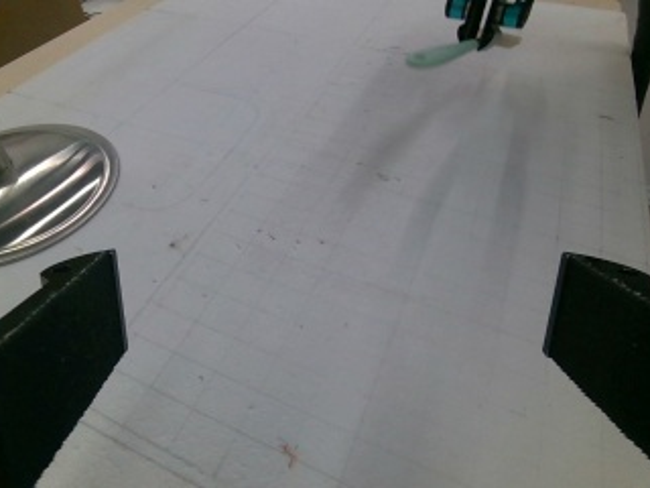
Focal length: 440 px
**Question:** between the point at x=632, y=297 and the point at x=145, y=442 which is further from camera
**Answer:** The point at x=145, y=442.

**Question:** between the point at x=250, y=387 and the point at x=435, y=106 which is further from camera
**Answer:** The point at x=435, y=106.

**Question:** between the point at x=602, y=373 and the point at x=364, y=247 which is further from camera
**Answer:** The point at x=364, y=247.

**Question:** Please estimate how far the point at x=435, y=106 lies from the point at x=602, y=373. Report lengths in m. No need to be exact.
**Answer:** Around 0.32 m.

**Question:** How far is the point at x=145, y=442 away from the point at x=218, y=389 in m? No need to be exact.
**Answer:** Around 0.04 m.

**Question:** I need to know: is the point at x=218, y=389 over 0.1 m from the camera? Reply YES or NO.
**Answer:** YES.

